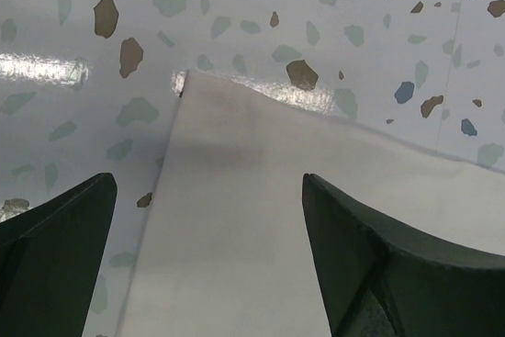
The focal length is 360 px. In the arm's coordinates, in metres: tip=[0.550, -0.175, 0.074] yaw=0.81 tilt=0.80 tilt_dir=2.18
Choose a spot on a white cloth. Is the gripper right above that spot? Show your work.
White cloth: at (224, 269)
Going straight down, the gripper lands at: (192, 158)
Gap right in the picture ~ 0.020 m
Gap up in the picture ~ -0.067 m
Picture right, in the arm's axes = (cos(yaw), sin(yaw)) = (cos(0.81), sin(0.81)) = (0.689, 0.724)
Picture up, in the arm's axes = (-sin(yaw), cos(yaw)) = (-0.724, 0.689)
Move = gap right * picture right + gap up * picture up = 0.020 * (0.689, 0.724) + (-0.067) * (-0.724, 0.689) = (0.062, -0.032) m
Goal = tip + move = (0.550, -0.175) + (0.062, -0.032) = (0.612, -0.207) m
Length of the move = sqrt(0.062**2 + (-0.032)**2) = 0.070 m
Lined up (within 0.02 m)? 0.070 >= 0.02, so no
